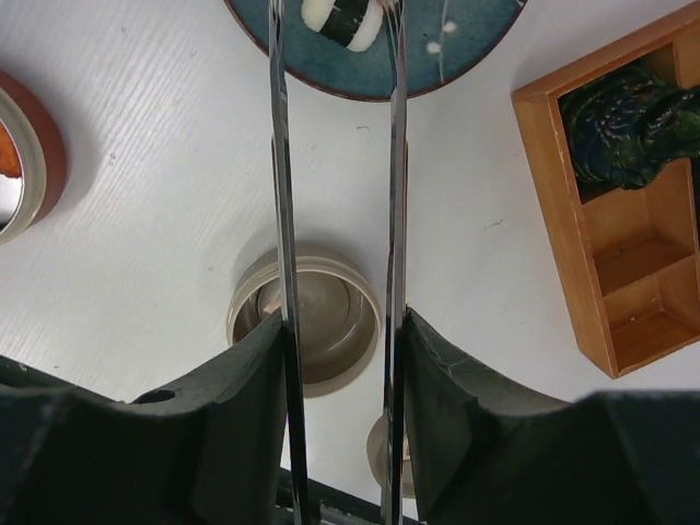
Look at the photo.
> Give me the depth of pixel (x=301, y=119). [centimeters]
I'd estimate 30.4 cm.
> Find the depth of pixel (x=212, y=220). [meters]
Maybe 0.321 m.
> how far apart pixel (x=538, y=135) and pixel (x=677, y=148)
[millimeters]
Just about 85 mm.
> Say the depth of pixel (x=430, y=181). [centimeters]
I'd estimate 33.4 cm.
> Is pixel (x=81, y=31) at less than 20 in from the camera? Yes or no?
Yes.
